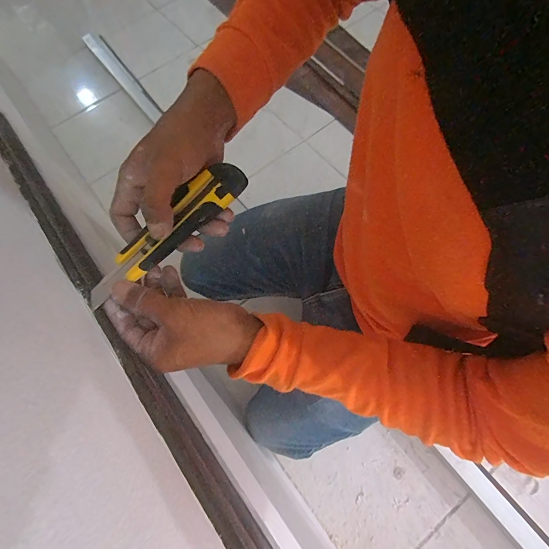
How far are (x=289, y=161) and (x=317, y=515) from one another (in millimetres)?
889

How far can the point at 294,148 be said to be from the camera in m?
0.971

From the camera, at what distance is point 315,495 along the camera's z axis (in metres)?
0.649

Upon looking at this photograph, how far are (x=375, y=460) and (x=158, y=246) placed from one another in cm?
64.1

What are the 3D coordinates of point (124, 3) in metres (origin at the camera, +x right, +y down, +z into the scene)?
(-0.763, -1.371, 1.611)

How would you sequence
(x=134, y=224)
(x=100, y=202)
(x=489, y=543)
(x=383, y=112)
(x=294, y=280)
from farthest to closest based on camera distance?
(x=100, y=202)
(x=489, y=543)
(x=294, y=280)
(x=134, y=224)
(x=383, y=112)

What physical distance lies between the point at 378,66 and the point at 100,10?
1.983 meters

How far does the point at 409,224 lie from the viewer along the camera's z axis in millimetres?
261

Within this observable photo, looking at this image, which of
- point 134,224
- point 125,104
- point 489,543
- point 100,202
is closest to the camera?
point 134,224

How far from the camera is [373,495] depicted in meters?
0.641

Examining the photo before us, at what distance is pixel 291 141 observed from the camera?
38.08 inches

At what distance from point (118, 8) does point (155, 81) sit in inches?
36.46

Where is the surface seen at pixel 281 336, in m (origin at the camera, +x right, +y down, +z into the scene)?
(0.006, 0.054, 0.275)

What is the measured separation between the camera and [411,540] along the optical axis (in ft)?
1.989

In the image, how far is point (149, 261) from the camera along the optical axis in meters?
0.284

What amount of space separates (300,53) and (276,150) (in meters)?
0.637

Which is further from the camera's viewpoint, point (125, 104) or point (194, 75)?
point (125, 104)

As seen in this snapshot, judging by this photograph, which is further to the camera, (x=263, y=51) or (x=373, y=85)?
(x=263, y=51)

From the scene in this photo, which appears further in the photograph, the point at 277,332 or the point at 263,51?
the point at 263,51

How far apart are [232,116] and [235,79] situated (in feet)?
0.121

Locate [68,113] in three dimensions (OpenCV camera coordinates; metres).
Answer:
(-0.775, -0.603, 1.189)

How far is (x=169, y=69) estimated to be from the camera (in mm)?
1111

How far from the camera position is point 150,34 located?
1.295 m
